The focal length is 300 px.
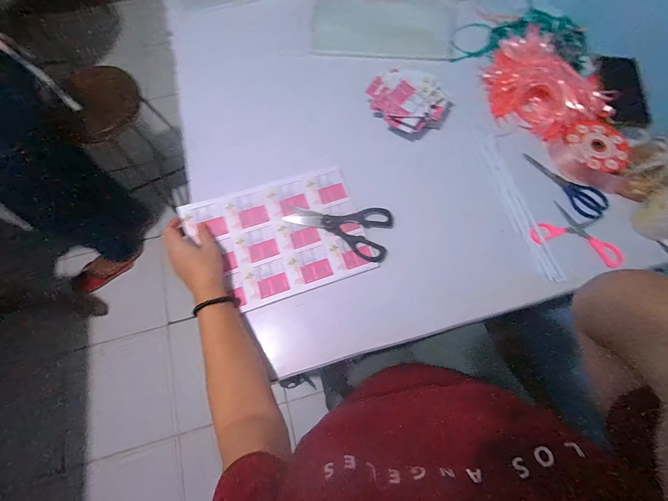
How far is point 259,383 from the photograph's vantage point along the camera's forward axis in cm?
41.2

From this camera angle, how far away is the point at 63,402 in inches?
42.83

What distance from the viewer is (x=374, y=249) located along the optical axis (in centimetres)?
52.4

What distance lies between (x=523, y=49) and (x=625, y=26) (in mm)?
168

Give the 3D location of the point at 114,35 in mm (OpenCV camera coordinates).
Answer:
(-1176, -1153, 1625)

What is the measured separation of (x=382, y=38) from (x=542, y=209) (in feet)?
1.717

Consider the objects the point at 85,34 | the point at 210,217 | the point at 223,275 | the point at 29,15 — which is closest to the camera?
the point at 223,275

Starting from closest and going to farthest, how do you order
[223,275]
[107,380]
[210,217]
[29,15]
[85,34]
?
[223,275], [210,217], [107,380], [29,15], [85,34]

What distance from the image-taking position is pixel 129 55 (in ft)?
5.533

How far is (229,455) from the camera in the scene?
34.6cm

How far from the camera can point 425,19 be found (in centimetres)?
68.5

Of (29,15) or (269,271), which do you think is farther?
(29,15)

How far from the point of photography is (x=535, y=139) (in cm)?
59.6

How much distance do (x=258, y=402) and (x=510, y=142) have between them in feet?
2.086

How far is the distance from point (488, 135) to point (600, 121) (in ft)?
0.634

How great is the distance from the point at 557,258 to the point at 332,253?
0.379m

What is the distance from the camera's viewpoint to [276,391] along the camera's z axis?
3.700 feet

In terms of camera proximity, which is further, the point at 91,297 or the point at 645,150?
the point at 91,297

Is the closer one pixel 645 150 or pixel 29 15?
pixel 645 150

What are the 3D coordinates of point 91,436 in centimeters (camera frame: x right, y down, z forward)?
(-89.0, 68.3, 111.4)

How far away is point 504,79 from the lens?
2.104ft

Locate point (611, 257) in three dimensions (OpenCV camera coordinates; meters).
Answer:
(0.476, 0.013, 0.519)

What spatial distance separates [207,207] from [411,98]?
0.422 metres
